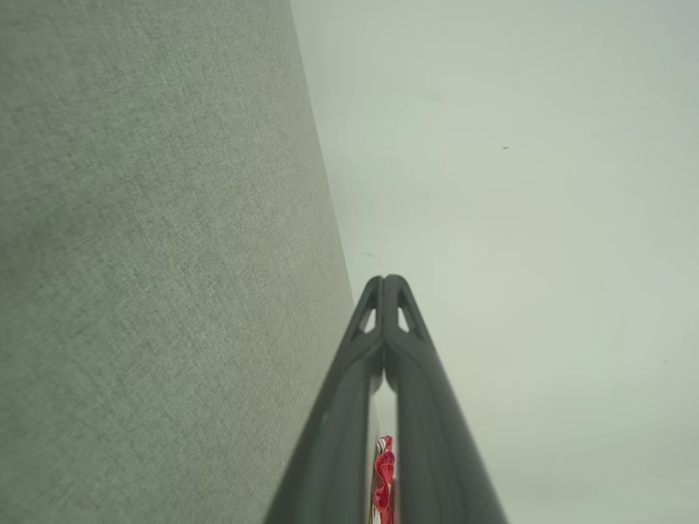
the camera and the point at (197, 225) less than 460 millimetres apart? Yep.
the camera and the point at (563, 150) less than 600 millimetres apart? Yep.
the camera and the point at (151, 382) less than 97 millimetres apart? Nope.
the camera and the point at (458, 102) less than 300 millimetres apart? Nope.
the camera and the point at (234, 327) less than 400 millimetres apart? Yep.
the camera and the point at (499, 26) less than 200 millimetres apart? Nope.
